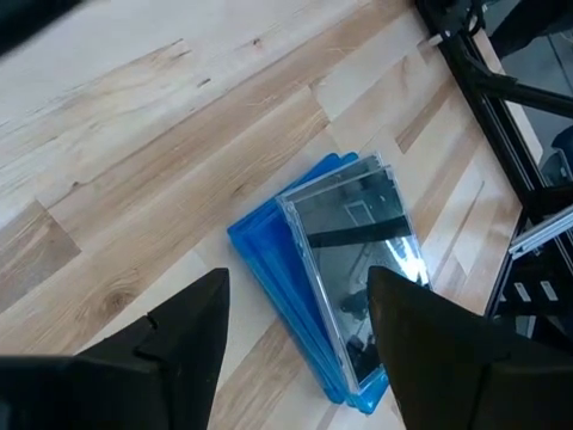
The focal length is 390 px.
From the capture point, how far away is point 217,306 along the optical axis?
0.087 metres

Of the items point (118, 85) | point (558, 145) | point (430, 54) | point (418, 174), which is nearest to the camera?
point (118, 85)

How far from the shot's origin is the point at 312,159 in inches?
14.50

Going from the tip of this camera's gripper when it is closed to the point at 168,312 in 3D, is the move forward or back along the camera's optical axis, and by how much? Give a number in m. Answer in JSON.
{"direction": "back", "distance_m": 0.035}

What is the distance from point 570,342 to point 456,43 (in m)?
2.010

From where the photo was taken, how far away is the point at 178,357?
6.1cm

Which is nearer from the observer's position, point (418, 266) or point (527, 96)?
point (418, 266)

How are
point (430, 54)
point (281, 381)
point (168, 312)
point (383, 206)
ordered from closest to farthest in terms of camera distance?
point (168, 312) → point (281, 381) → point (383, 206) → point (430, 54)

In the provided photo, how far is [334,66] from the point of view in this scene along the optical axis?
419mm

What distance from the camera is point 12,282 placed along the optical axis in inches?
8.01

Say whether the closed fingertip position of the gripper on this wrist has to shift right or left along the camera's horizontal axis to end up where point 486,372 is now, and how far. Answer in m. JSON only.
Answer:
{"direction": "right", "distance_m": 0.026}

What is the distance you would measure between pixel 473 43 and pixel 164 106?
0.522 metres

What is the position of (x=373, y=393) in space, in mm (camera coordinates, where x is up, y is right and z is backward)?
(-141, 68, -305)

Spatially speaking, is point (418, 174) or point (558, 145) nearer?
point (418, 174)

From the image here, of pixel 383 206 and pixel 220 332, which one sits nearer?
pixel 220 332

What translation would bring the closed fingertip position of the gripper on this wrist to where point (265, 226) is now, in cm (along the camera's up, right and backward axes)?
(1.2, -2.0, -17.0)

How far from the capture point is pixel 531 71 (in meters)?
3.142

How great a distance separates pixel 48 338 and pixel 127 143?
0.131 meters

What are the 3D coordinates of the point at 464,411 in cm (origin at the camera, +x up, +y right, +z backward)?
(-3.2, 2.9, -6.5)

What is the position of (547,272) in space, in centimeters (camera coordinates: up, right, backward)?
(-10.2, 45.7, -69.6)

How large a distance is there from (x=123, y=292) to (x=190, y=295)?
17.9cm

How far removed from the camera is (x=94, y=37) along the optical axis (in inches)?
10.23

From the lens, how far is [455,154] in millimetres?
545

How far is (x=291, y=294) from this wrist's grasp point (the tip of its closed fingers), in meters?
0.176

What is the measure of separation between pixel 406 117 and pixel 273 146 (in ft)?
0.733

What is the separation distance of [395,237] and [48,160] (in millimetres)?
268

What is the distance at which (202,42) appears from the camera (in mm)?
316
